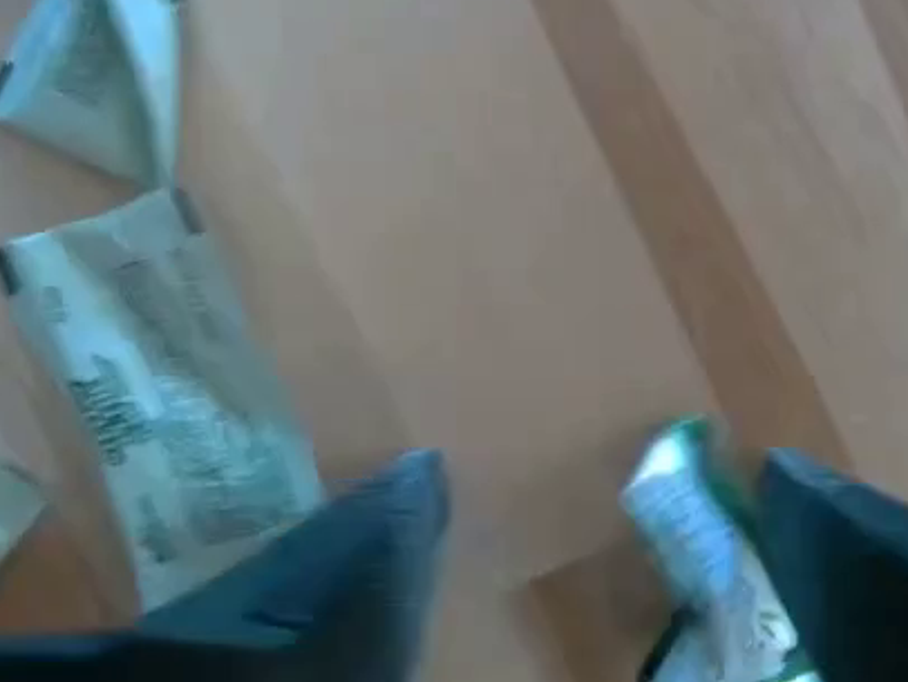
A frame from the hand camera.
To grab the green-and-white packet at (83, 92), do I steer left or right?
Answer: Left.
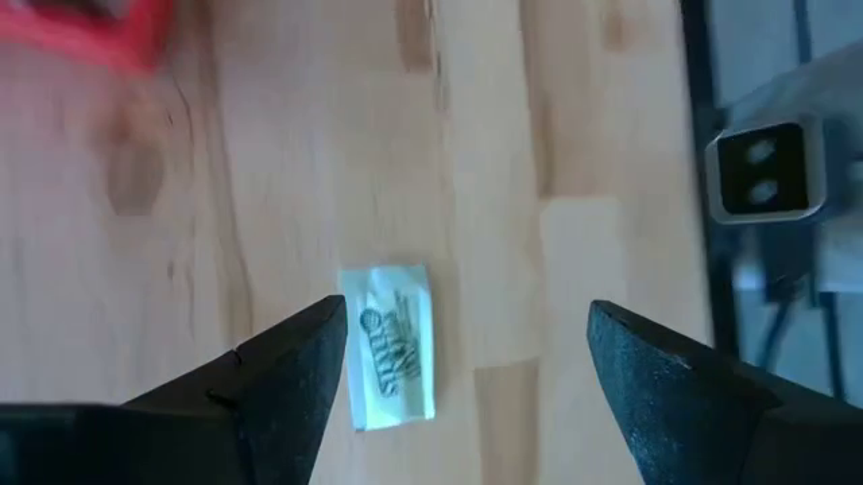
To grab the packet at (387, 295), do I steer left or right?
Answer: Left.
